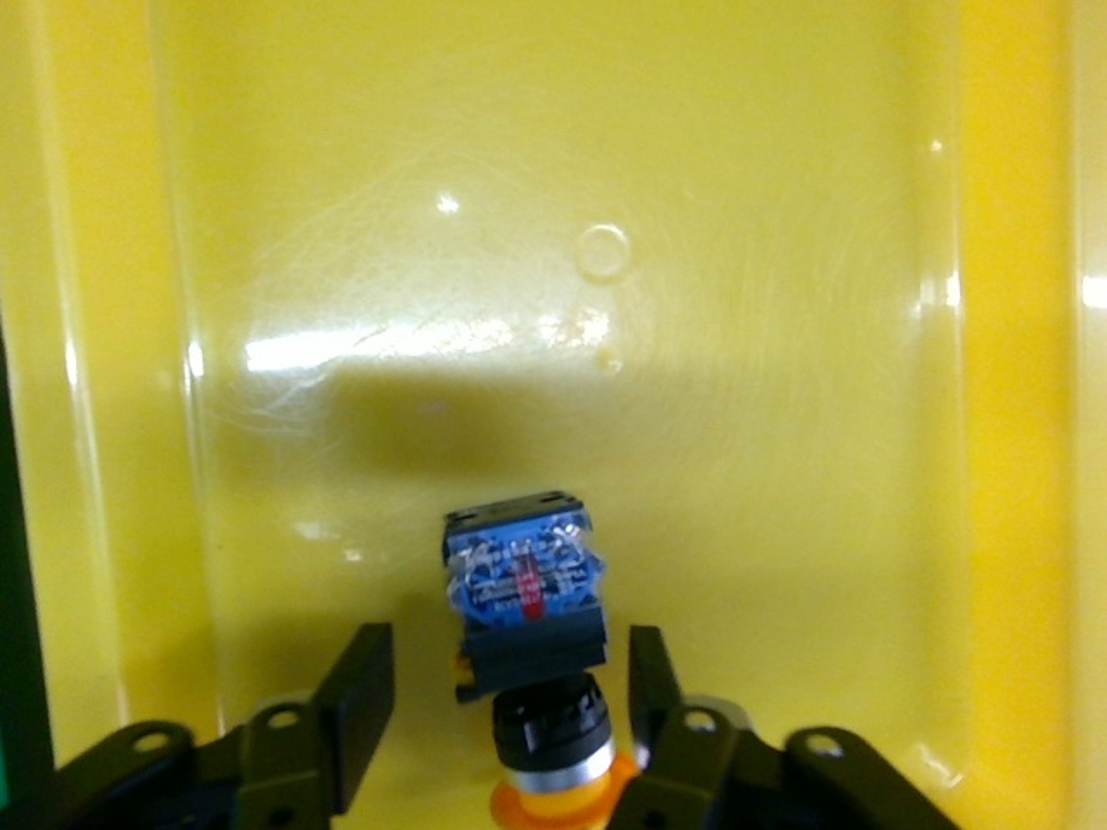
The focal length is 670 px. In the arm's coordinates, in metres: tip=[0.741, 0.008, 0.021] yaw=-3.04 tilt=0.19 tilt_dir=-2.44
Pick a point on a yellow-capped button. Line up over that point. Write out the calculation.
Yellow-capped button: at (528, 668)
Spot straight below the gripper: (513, 661)
Error right in the image: about 0.002 m
Error up in the image: about 0.002 m
Image right, in the arm's axes = (cos(yaw), sin(yaw)) = (cos(-3.04), sin(-3.04)) = (-0.995, -0.101)
Image up, in the arm's axes = (-sin(yaw), cos(yaw)) = (0.101, -0.995)
Move = error right * image right + error up * image up = 0.002 * (-0.995, -0.101) + 0.002 * (0.101, -0.995) = (-0.002, -0.002) m
Target = tip + move = (0.741, 0.008) + (-0.002, -0.002) = (0.739, 0.006) m
Length of the move = sqrt((-0.002)^2 + (-0.002)^2) = 0.003 m
Lined up before the move (within 0.02 m)? 0.003 < 0.02, so yes
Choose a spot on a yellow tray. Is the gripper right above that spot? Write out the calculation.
Yellow tray: at (831, 346)
Spot straight below the gripper: (513, 661)
Error right in the image: about 0.095 m
Error up in the image: about 0.079 m
Image right, in the arm's axes = (cos(yaw), sin(yaw)) = (cos(-3.04), sin(-3.04)) = (-0.995, -0.101)
Image up, in the arm's axes = (-sin(yaw), cos(yaw)) = (0.101, -0.995)
Move = error right * image right + error up * image up = 0.095 * (-0.995, -0.101) + 0.079 * (0.101, -0.995) = (-0.087, -0.088) m
Target = tip + move = (0.741, 0.008) + (-0.087, -0.088) = (0.654, -0.080) m
Length of the move = sqrt((-0.087)^2 + (-0.088)^2) = 0.124 m
Lined up (within 0.02 m)? 0.124 >= 0.02, so no
